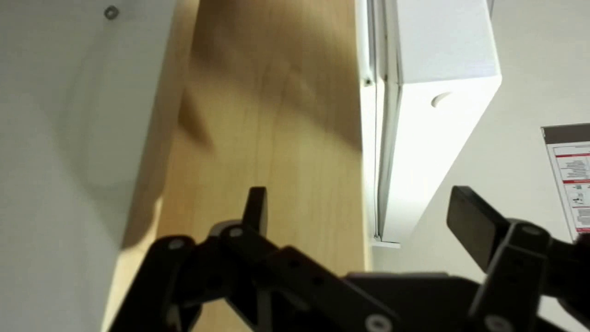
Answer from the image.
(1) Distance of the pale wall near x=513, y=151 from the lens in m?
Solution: 1.075 m
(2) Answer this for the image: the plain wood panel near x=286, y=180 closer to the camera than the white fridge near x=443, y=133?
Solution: yes
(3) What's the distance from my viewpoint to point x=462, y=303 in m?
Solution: 0.086 m
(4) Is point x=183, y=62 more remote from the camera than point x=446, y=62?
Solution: no
